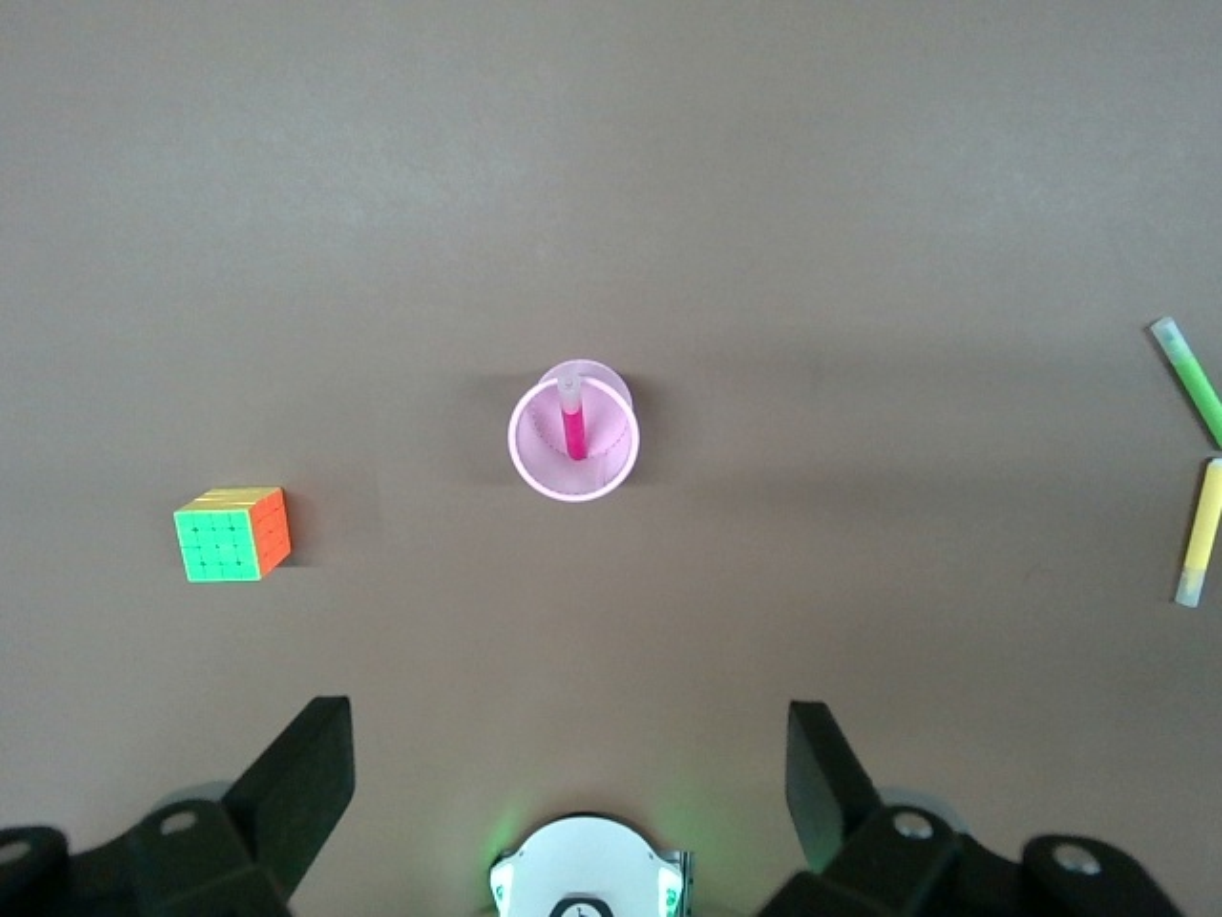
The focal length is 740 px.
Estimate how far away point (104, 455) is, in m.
0.615
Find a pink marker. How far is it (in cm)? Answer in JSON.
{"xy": [569, 383], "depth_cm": 49.2}
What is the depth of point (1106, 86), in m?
0.534
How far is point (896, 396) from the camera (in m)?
0.598
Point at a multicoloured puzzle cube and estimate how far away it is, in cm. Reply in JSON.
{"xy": [235, 526], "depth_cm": 57.1}
